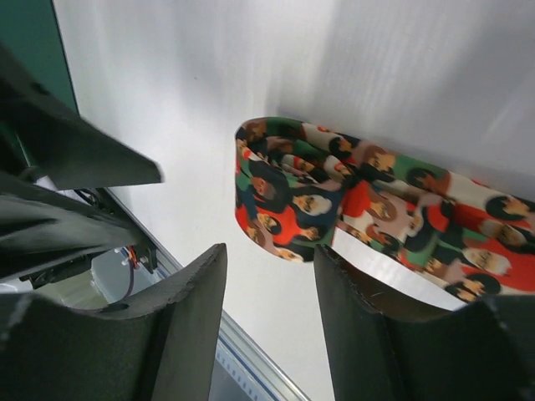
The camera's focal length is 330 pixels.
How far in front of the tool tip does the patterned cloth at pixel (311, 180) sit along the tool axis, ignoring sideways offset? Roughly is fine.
4 cm more.
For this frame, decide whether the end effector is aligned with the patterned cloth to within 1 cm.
No
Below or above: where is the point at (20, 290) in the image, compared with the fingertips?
The point at (20, 290) appears below the fingertips in the image.
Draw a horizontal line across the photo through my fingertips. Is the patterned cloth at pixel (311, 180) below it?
No.
